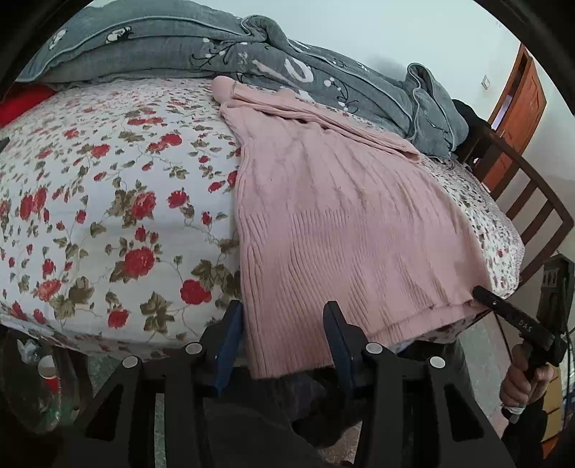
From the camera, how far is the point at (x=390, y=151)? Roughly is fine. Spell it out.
thirteen inches
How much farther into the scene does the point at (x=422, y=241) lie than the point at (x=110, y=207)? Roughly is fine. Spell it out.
three inches
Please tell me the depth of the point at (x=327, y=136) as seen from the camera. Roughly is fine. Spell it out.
ten inches
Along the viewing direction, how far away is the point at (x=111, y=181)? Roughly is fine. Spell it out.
five inches
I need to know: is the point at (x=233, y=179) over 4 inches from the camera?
yes
